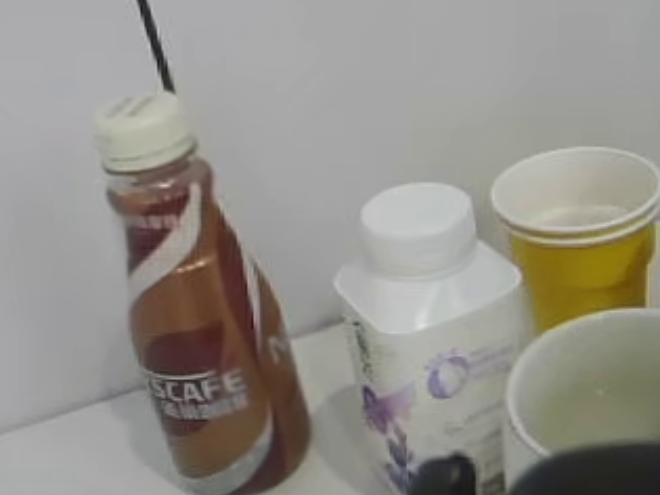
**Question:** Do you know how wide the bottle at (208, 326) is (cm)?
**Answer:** 4.9cm

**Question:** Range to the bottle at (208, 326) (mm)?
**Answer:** 376mm

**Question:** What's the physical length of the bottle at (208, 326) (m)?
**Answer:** 0.159m

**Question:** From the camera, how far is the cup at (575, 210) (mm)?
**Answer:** 450mm

